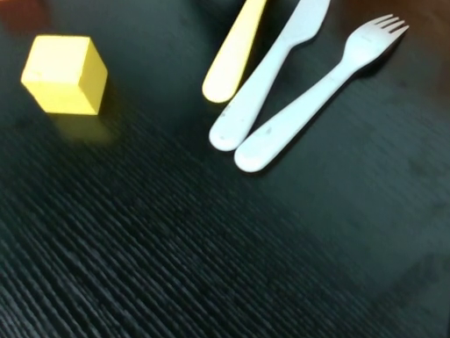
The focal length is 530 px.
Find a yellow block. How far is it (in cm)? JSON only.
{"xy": [65, 72], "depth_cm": 32.3}
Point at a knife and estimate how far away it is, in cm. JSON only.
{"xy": [231, 129], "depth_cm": 34.2}
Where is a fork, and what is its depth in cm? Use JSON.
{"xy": [375, 37], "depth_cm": 37.0}
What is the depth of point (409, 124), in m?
0.345
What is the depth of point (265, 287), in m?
0.300
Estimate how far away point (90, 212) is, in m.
0.321
